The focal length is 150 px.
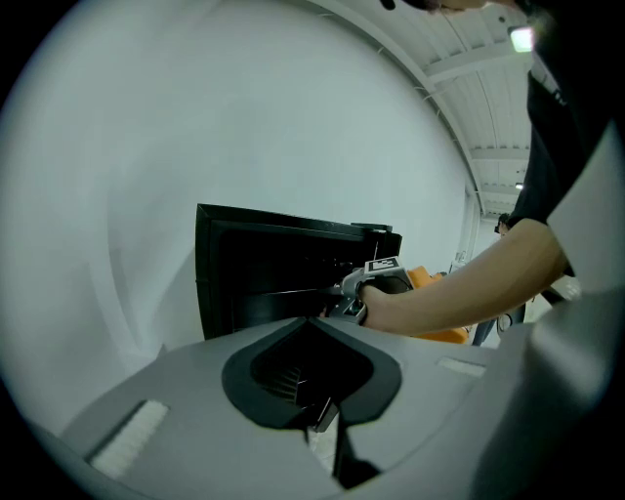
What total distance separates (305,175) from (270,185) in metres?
0.168

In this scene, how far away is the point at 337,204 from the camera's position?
2.384 feet

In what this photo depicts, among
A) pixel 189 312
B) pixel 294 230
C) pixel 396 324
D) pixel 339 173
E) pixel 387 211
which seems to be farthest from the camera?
pixel 387 211

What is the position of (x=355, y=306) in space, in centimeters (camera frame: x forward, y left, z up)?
(20.0, -6.5, -8.4)

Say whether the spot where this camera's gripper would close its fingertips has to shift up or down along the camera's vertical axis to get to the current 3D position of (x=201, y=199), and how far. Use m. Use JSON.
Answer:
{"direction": "up", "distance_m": 0.235}

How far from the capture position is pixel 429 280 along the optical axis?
3.856ft

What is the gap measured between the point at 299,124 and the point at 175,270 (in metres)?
0.819

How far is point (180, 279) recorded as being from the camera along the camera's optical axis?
47.1 cm

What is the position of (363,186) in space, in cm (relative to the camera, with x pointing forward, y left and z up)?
(78.1, -30.0, 35.6)

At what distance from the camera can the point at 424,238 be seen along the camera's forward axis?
4.061 ft

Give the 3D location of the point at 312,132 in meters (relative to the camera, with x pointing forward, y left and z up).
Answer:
(0.594, -0.008, 0.550)

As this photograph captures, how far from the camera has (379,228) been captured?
0.326 meters

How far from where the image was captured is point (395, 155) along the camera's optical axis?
2.828 ft

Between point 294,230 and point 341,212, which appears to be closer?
point 294,230

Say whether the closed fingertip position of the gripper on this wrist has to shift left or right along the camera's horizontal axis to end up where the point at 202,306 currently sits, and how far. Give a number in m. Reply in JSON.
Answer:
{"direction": "left", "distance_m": 0.177}

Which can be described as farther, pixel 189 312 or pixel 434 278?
pixel 434 278

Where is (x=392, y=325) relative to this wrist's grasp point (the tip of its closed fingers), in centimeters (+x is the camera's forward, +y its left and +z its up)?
(5.6, -9.8, -4.8)

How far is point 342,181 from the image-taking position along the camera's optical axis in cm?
71.3

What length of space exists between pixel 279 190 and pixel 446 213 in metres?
2.104

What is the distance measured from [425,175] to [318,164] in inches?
45.45

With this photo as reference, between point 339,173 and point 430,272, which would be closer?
point 339,173

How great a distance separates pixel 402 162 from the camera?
0.910m

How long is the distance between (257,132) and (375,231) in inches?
23.54

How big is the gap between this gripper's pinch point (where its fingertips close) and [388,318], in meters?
0.120

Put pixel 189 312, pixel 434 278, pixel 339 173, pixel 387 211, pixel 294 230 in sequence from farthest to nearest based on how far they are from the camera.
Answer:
pixel 434 278
pixel 387 211
pixel 339 173
pixel 189 312
pixel 294 230

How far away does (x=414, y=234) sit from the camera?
1.129 m

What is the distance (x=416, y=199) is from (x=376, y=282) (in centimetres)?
123.8
